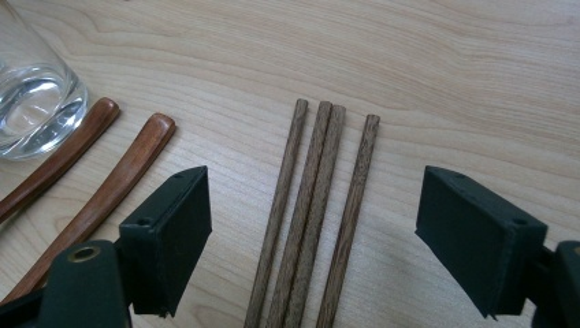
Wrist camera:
<question>Depth estimate for point (x=370, y=183), please. (Unit: cm)</question>
<answer>I'd say 14.0 cm.</answer>
<question>Point (x=190, y=63) or point (x=54, y=237), which one's closer?</question>
<answer>Point (x=54, y=237), by the look of it.</answer>
<question>Need depth of point (x=423, y=21) from the camera. (Unit: cm)</question>
<answer>Around 18.3 cm.</answer>
<question>Could you estimate how far point (x=328, y=53) is from the camera in cm?</question>
<answer>That's 17.9 cm.</answer>
<question>From this vantage point, how far off is point (x=281, y=59) in cm?</question>
<answer>It's about 18.2 cm away.</answer>
<question>Depth reading at point (x=82, y=78) in cm?</question>
<answer>It's about 19.5 cm away.</answer>
<question>how far is it point (x=54, y=237) to point (x=423, y=21)
(Unit: cm)</question>
<answer>They're about 23.9 cm apart.</answer>
